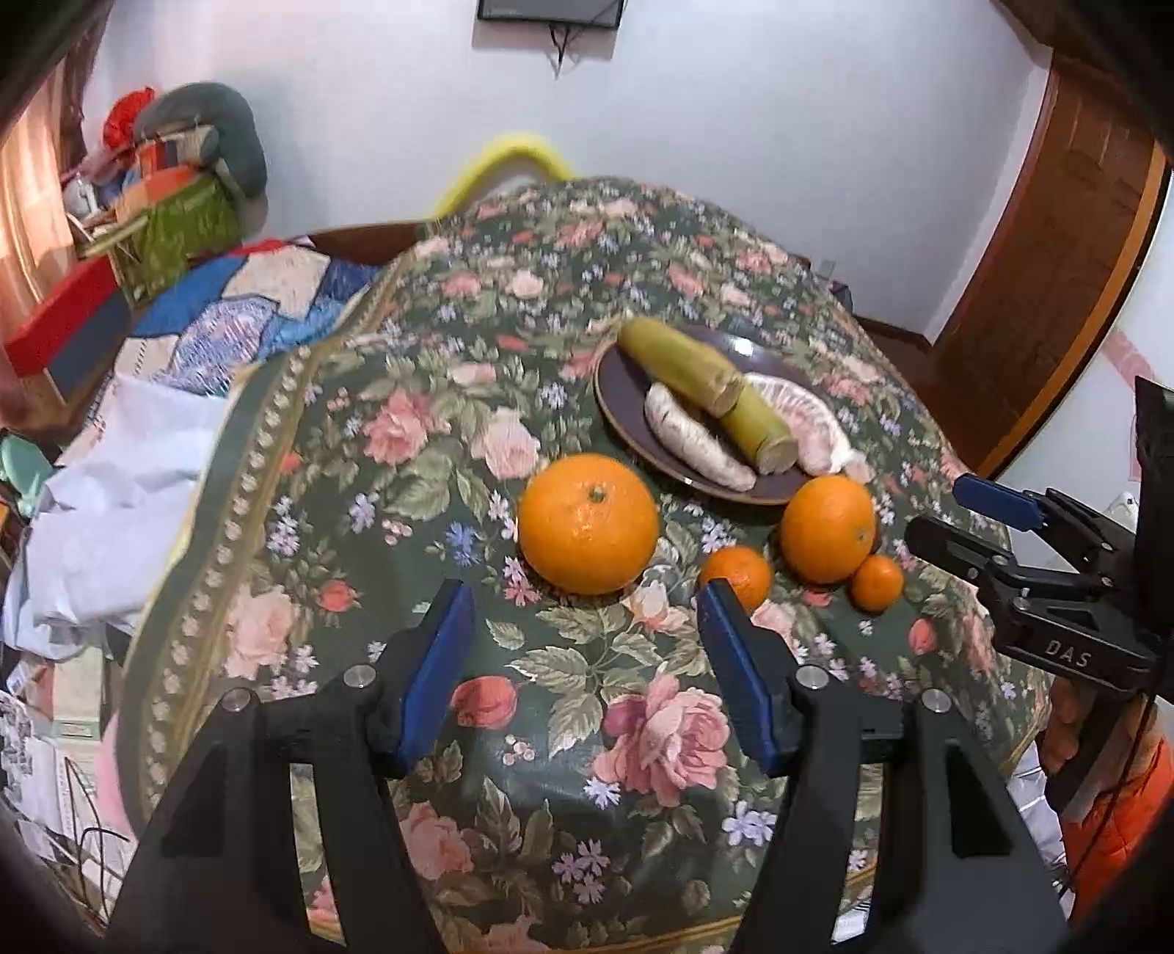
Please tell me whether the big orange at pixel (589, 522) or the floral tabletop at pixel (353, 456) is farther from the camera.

The floral tabletop sits farther back.

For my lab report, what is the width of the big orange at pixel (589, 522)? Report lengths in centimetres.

Close to 6.4 cm.

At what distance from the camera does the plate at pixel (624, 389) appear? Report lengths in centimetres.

That's 31.5 cm.

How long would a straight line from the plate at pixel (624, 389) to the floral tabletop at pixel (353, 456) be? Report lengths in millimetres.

Roughly 188 mm in a straight line.

